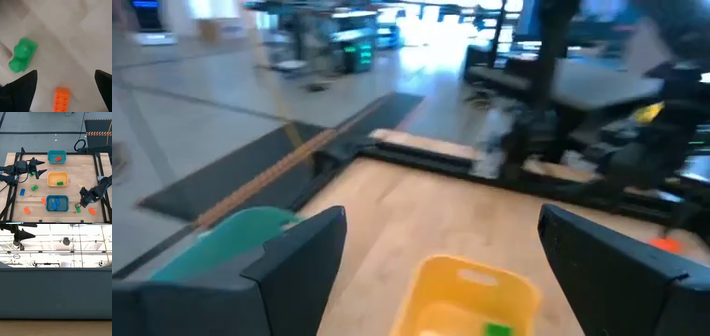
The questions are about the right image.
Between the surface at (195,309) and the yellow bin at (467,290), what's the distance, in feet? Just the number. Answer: 1.2
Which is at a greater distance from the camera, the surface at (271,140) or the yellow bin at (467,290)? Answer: surface at (271,140)
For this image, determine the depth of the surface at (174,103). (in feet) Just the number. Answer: 10.2
